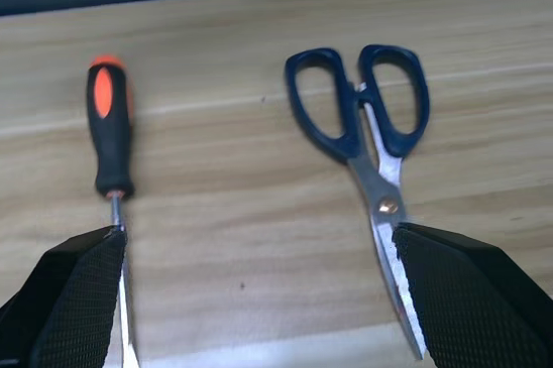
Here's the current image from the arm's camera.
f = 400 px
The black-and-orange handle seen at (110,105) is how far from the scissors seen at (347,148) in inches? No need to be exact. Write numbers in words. five inches
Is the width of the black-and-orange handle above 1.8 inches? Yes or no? no
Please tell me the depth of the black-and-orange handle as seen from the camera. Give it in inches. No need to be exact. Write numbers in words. nine inches
